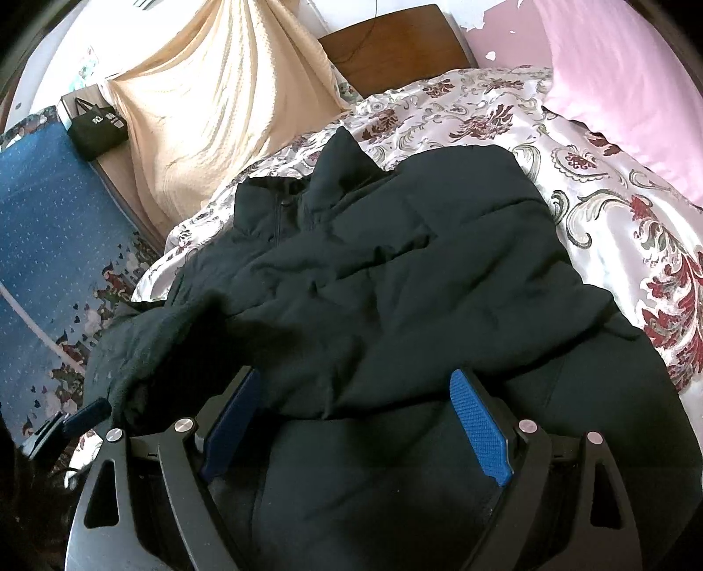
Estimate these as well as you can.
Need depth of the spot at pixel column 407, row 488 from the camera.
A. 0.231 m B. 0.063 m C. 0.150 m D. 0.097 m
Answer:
D
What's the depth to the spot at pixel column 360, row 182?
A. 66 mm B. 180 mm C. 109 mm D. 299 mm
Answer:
D
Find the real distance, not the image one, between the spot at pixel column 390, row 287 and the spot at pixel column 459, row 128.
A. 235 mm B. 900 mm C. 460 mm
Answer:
C
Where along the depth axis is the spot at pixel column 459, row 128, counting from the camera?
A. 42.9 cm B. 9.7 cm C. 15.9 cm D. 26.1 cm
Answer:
A
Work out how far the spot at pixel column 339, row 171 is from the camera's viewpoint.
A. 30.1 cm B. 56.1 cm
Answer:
A
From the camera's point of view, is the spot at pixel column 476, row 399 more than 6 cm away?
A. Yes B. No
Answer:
A
